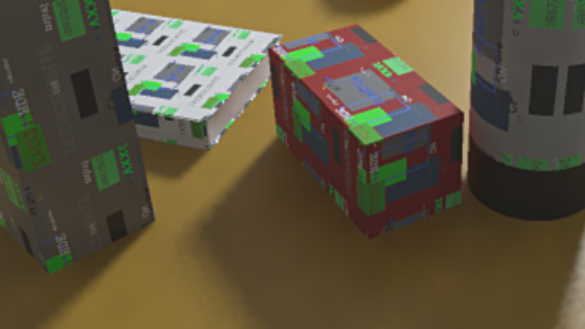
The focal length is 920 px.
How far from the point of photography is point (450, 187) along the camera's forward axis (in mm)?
571

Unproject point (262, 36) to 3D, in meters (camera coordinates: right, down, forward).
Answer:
(-0.023, -0.100, 0.732)

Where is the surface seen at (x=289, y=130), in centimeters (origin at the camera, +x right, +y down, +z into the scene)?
(-0.2, -2.3, 63.3)

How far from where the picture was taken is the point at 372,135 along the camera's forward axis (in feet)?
1.732

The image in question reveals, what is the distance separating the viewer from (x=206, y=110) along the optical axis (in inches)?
25.62

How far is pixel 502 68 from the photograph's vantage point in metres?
0.512

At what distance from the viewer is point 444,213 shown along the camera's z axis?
57.7 cm

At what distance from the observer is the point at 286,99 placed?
619mm

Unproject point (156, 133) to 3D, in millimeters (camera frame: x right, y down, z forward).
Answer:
(-93, -22, 664)

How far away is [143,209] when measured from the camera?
1.917 feet

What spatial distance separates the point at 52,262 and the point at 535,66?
11.75 inches

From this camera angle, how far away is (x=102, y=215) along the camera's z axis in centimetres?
56.7

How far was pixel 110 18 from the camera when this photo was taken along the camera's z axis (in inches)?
20.11
